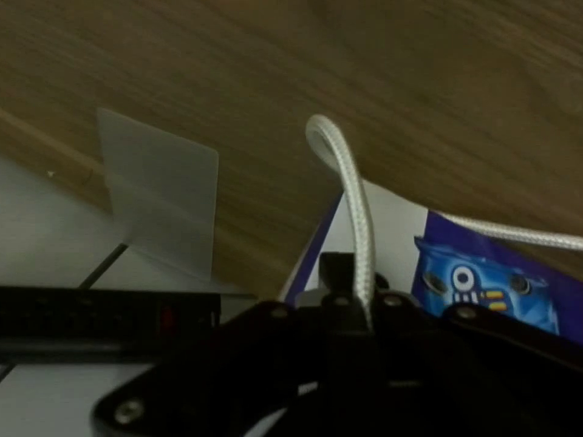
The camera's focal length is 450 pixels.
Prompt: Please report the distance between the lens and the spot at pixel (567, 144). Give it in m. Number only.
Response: 0.202

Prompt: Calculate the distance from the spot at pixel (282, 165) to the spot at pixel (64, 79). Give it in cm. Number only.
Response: 16.1

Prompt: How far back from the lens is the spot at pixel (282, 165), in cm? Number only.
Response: 26.9

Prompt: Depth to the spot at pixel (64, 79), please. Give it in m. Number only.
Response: 0.290

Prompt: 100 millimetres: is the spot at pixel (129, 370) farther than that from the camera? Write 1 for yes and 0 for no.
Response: 1

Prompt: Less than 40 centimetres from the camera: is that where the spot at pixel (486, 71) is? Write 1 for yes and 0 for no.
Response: 1

